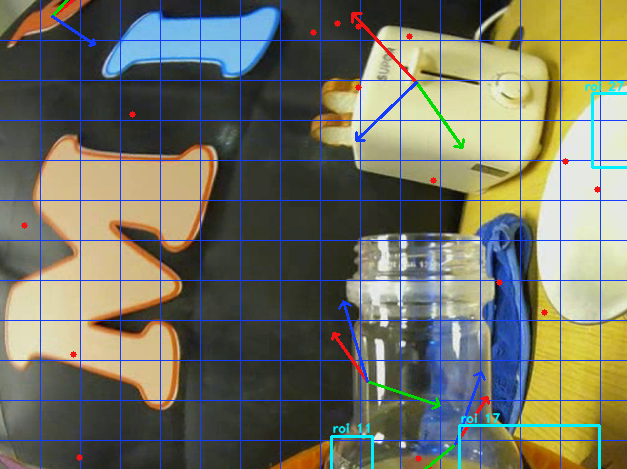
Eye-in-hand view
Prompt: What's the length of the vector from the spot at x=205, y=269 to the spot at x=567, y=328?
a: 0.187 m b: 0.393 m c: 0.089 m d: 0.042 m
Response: b

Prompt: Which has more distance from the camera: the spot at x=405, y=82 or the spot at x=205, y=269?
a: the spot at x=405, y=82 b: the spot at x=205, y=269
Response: b

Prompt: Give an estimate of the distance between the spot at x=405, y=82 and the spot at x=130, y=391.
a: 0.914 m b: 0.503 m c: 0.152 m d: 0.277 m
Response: b

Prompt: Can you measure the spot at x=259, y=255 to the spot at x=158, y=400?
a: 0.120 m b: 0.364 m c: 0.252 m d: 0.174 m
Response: c

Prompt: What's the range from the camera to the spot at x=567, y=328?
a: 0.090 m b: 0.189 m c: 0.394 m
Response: b

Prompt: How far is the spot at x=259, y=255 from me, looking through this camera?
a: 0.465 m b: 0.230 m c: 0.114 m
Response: a

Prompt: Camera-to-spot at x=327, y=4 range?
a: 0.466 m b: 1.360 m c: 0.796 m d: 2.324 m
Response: a

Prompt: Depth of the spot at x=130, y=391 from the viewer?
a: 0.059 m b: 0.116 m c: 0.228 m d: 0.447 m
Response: d

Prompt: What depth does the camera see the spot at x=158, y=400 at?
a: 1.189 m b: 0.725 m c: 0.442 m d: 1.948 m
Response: c

